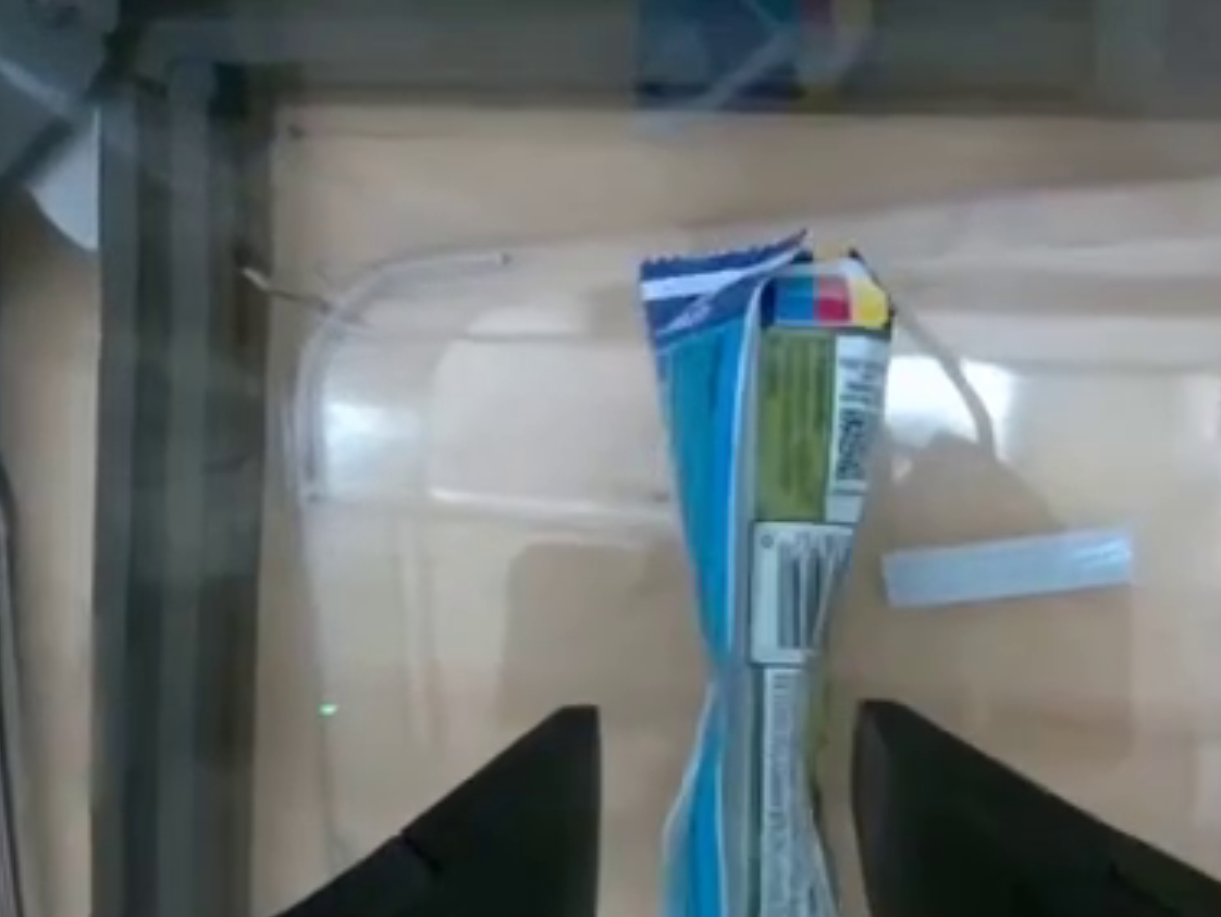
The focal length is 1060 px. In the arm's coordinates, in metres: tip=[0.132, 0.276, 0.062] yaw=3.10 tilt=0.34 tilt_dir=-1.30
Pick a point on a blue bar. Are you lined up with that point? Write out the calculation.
Blue bar: at (765, 680)
Going straight down, the gripper lands at: (740, 707)
Offset right in the picture ≈ 0.004 m
Offset up in the picture ≈ 0.003 m
Picture right, in the arm's axes = (cos(yaw), sin(yaw)) = (cos(3.10), sin(3.10)) = (-0.999, 0.042)
Picture up, in the arm's axes = (-sin(yaw), cos(yaw)) = (-0.042, -0.999)
Move = offset right × picture right + offset up × picture up = 0.004 × (-0.999, 0.042) + 0.003 × (-0.042, -0.999) = (-0.004, -0.003) m
Goal = tip + move = (0.132, 0.276) + (-0.004, -0.003) = (0.128, 0.273) m
Length of the move = √((-0.004)² + (-0.003)²) = 0.005 m
Lined up (within 0.02 m)? 0.005 < 0.02, so yes
